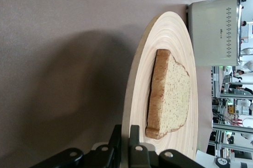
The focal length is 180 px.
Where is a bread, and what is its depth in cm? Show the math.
Pixel: (173, 96)
Endpoints: (165, 136), (173, 56)
Size in the image = √((173 - 165)² + (136 - 56)²) = 80 px
Physical size ≈ 9.8 cm
Distance from the camera = focal length × physical size / size in the image = 180 × 9.8 / 80 = 22.1 cm
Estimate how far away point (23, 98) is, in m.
0.161
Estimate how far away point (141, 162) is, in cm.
9.9
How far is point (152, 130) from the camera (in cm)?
20.3
